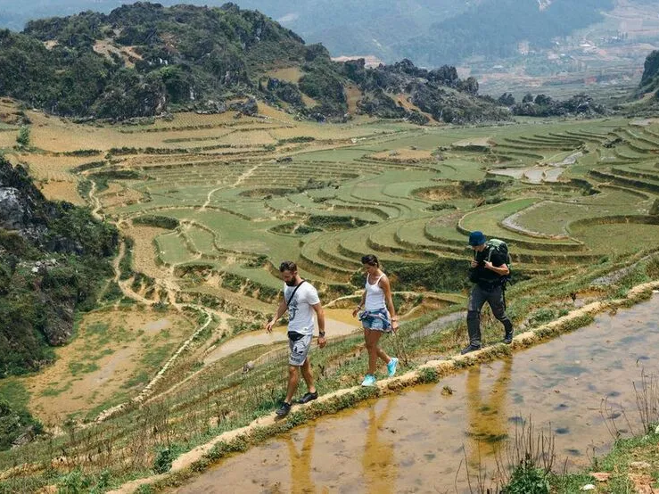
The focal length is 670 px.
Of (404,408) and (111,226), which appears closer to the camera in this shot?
(404,408)

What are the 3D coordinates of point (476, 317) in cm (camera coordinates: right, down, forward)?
(268, 129, 1218)

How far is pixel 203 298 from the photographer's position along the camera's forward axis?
1321 inches

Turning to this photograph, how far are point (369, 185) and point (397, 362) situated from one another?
1918 inches

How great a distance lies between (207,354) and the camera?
87.1 feet

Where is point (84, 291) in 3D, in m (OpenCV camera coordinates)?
(-12.65, 2.28, 34.88)

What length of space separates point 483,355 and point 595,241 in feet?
65.9

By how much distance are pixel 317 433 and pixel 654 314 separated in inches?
314

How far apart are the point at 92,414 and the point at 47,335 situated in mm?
8889

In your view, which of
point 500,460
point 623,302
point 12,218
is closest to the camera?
point 500,460

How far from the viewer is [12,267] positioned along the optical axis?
33402 millimetres

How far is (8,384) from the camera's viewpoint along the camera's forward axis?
25236mm

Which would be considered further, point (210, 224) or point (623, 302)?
point (210, 224)

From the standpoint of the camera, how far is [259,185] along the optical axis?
63.7 meters

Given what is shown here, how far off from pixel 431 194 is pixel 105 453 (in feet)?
148

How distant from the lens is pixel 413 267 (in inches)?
1217

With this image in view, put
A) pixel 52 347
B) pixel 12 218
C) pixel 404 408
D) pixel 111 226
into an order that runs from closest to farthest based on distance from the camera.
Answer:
pixel 404 408 < pixel 52 347 < pixel 12 218 < pixel 111 226

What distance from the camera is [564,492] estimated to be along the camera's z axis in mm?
7055

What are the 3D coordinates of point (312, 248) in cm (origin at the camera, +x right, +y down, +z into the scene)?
(-93, 7, 3699)

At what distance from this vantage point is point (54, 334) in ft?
96.0

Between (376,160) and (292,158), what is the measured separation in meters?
10.3

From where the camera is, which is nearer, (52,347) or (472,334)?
(472,334)

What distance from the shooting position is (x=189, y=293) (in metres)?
34.5
